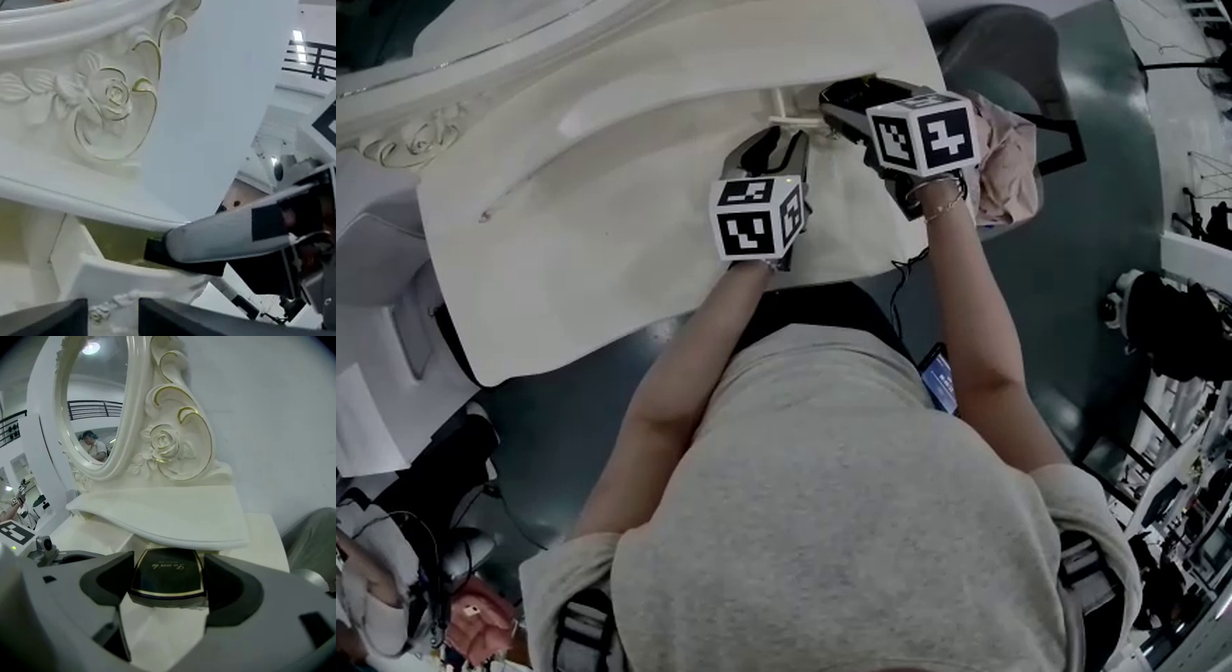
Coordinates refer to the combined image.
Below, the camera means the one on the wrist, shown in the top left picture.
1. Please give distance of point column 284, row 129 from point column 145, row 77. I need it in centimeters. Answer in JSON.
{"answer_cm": 372.8}
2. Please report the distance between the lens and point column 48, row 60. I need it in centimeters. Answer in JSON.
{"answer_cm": 17.4}
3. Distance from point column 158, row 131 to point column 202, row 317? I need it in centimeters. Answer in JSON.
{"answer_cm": 33.5}
